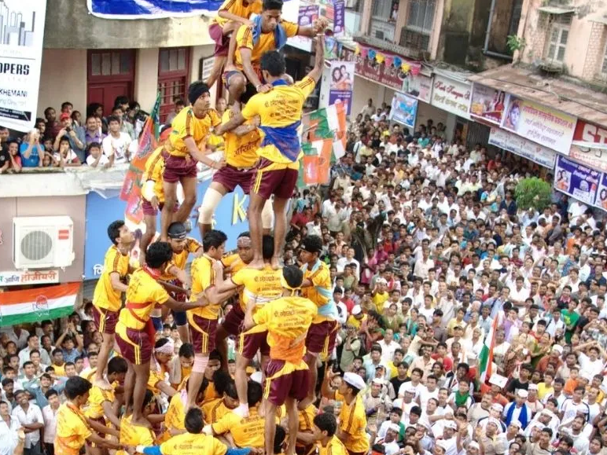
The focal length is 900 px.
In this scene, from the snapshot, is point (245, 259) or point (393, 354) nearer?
point (245, 259)

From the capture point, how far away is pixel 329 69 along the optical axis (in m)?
21.1

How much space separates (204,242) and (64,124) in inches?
229

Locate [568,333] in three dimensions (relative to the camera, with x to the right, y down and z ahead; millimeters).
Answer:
(4416, 1775, 15528)

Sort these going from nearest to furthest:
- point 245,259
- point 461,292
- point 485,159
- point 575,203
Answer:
point 245,259
point 461,292
point 575,203
point 485,159

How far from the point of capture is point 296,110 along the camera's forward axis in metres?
9.51

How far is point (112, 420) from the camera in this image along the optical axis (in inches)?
382

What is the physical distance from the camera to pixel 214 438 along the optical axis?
9184mm

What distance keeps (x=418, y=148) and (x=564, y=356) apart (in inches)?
514

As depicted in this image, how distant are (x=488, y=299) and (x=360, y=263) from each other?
3569 mm

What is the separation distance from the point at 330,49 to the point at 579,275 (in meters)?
18.2

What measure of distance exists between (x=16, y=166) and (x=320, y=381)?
5715 millimetres

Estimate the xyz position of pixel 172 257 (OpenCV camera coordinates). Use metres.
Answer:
(-1.45, 0.33, 9.93)

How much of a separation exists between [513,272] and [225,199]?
5414mm

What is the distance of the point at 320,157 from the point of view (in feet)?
59.8

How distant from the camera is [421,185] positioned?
22.7 m

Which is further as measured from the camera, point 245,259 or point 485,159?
point 485,159

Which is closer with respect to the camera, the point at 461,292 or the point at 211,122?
the point at 211,122

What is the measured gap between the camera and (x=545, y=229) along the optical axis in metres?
20.2

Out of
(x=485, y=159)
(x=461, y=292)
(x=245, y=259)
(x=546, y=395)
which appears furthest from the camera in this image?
(x=485, y=159)

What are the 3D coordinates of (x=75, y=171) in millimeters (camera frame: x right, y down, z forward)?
(-3572, -876, 13966)

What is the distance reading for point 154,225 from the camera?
11206mm

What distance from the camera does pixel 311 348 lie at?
9.90 metres
